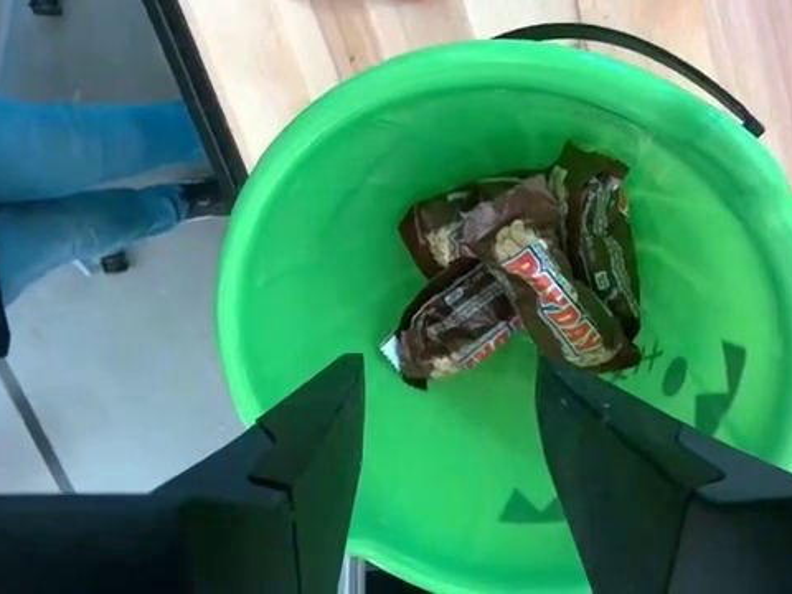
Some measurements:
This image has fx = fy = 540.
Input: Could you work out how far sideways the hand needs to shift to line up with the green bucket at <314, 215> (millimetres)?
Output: left: 43
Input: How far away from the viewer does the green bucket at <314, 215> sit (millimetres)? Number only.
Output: 178
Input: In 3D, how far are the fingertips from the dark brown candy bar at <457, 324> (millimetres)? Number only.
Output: 132
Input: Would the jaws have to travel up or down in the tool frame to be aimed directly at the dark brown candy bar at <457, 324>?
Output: down
